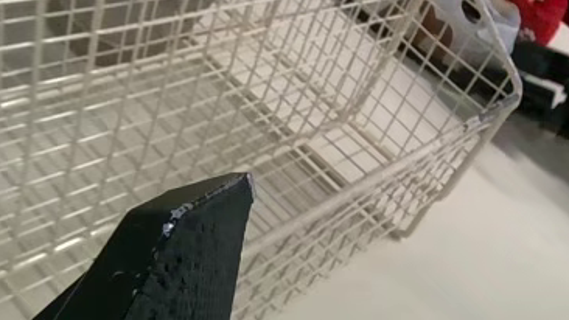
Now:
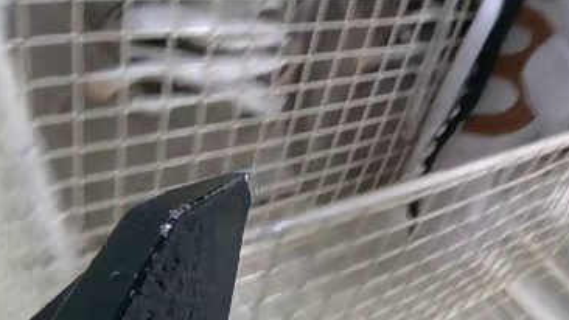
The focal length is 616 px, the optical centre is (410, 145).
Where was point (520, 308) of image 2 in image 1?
[321, 163]
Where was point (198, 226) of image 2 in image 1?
on the gripper
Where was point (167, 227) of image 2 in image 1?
on the gripper
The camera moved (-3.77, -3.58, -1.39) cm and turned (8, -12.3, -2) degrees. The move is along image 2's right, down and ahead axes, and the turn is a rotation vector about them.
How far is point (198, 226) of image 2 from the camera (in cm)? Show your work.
Same point in image 1: it moves with the camera, so can't triangulate
Depth ≈ 7.8 cm
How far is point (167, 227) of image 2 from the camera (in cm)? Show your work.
Same point in image 1: it moves with the camera, so can't triangulate
Depth ≈ 7.1 cm
